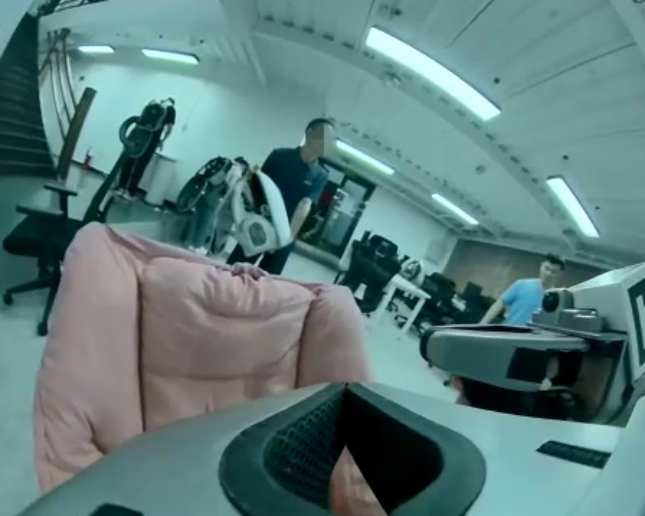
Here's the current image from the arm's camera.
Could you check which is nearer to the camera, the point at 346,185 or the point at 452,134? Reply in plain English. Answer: The point at 452,134 sits closer.
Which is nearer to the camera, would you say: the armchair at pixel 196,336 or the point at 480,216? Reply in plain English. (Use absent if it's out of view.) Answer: The armchair at pixel 196,336, it seems.
